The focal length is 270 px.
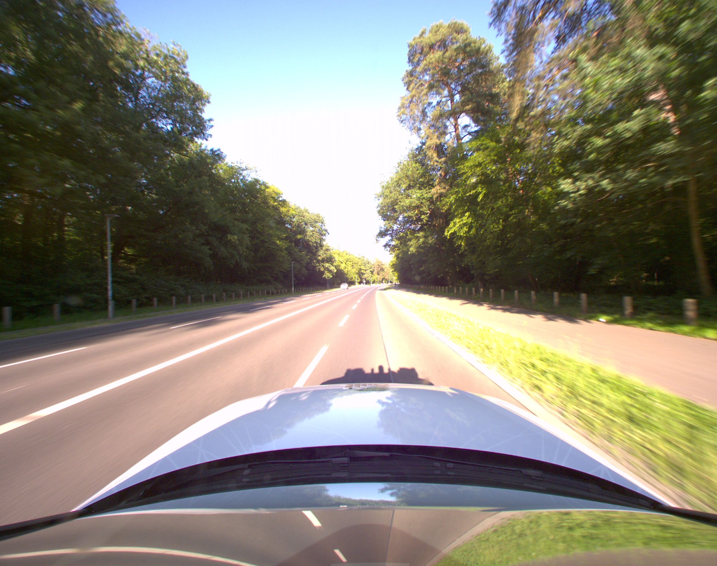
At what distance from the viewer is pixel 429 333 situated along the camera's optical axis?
7973 millimetres

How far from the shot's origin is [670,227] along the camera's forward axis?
9513mm

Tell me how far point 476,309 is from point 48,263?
23.6 m

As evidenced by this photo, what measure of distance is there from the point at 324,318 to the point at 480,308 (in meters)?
8.16

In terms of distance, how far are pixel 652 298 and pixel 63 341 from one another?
58.3 ft

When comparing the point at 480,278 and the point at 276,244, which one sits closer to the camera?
the point at 480,278

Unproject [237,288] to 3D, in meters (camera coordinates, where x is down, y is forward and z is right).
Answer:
(0.85, 31.28, -14.67)

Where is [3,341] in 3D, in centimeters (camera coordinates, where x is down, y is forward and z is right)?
(163, 738, -991)

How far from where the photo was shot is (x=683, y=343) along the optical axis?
5837 mm

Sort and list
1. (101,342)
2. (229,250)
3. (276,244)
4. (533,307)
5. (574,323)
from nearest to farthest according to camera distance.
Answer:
(101,342)
(574,323)
(533,307)
(229,250)
(276,244)

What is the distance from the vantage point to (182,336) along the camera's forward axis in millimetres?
7921

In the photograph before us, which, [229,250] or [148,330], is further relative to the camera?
[229,250]

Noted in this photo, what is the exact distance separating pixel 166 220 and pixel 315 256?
41.5 meters

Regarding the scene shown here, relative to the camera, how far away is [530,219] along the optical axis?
57.3 ft

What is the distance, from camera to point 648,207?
1017 centimetres

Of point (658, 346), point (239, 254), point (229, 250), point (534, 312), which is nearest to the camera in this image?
point (658, 346)

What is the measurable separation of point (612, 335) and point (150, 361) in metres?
10.8

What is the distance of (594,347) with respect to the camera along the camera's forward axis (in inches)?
229

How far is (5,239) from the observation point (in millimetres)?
11208

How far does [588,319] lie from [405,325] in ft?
20.7

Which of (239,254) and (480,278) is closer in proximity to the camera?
(480,278)

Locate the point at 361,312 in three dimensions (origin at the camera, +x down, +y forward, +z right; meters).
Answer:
(1.57, 13.96, -0.12)

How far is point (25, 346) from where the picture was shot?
677 cm
